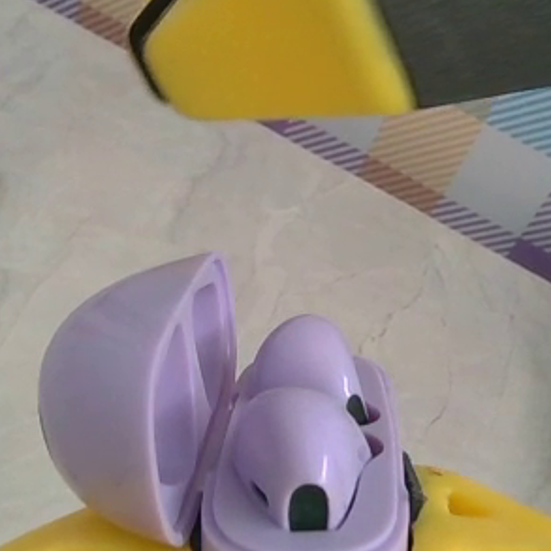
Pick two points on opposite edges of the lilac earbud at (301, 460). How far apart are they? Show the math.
Actual span ≈ 1.3 cm
Endpoints: (301, 388), (301, 529)
Span in the image = 529 - 388 = 141 px
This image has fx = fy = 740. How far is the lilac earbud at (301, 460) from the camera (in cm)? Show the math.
Distance = focal length · actual span / span in the image = 740 · 1.3 / 141 = 6.8 cm
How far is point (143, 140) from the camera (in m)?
0.61
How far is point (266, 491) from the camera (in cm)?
6.6
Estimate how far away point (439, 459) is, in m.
0.46
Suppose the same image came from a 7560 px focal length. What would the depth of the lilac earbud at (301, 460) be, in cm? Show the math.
Distance = focal length · actual span / span in the image = 7560 · 1.3 / 141 = 69.7 cm
